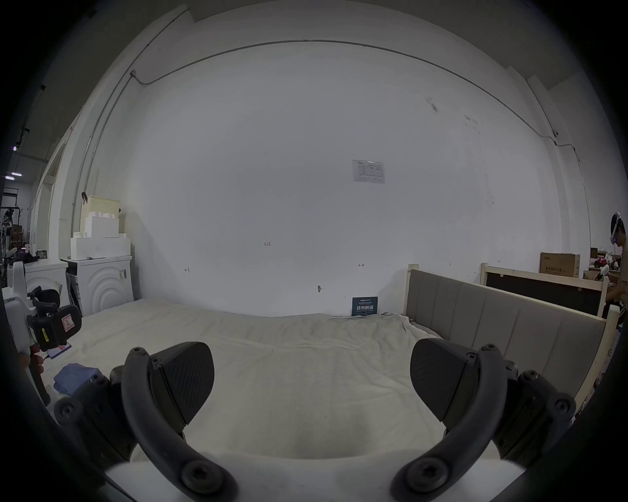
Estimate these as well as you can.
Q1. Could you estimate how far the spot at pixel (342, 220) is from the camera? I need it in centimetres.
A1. 117.4 cm

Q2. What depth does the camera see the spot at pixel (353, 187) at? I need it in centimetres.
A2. 116.8 cm

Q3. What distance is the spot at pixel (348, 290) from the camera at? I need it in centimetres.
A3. 118.5 cm

